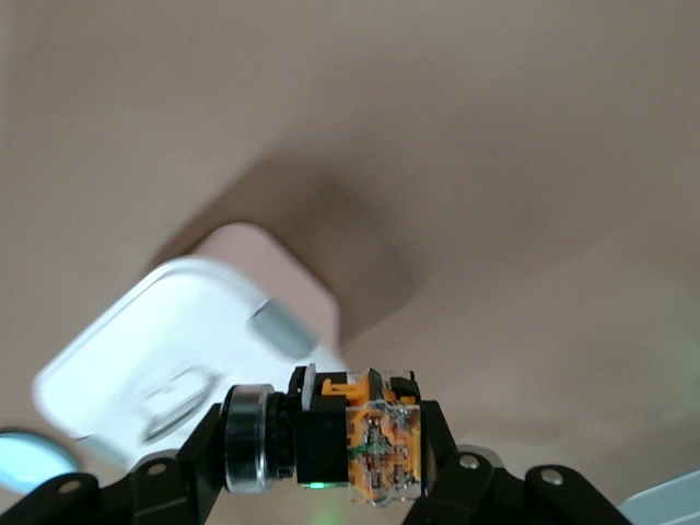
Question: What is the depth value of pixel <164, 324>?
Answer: 0.397 m

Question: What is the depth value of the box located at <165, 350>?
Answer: 0.417 m

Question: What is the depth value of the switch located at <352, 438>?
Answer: 0.133 m

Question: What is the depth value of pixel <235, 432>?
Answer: 0.133 m

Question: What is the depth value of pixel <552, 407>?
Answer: 0.635 m

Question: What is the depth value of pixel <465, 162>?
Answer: 0.449 m

